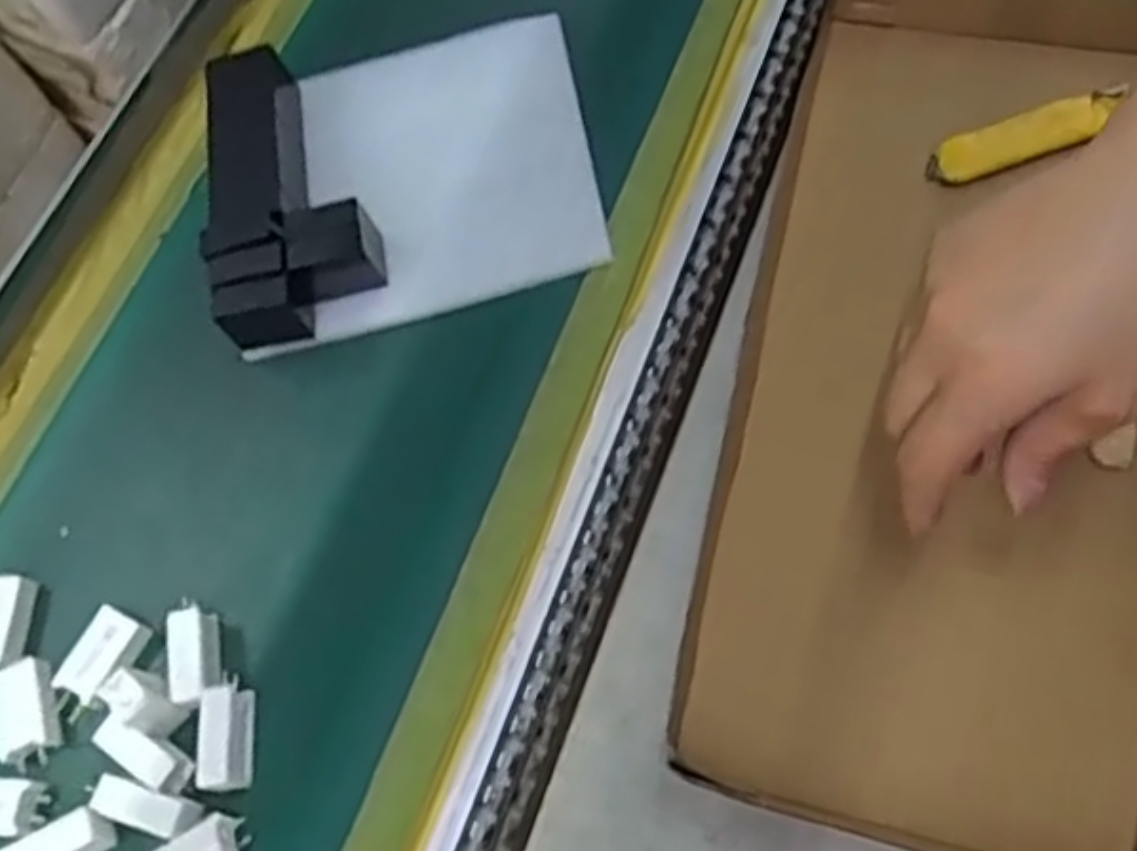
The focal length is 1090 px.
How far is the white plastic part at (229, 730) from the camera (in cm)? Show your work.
Endpoints: (227, 681), (223, 792)
Real size ≈ 3.1 cm
Apparent size = √((227 - 223)² + (792 - 681)²) = 111 px
Distance = focal length · real size / apparent size = 1090 · 3.1 / 111 = 30.4 cm
